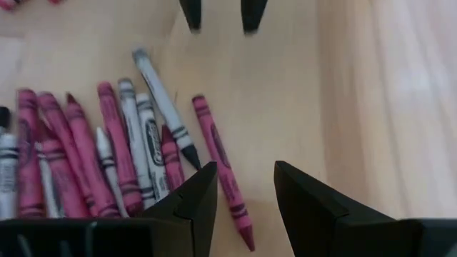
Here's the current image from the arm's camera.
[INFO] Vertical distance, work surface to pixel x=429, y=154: 0.0 cm
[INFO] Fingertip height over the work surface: 2.7 cm
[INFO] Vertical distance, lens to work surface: 13.4 cm
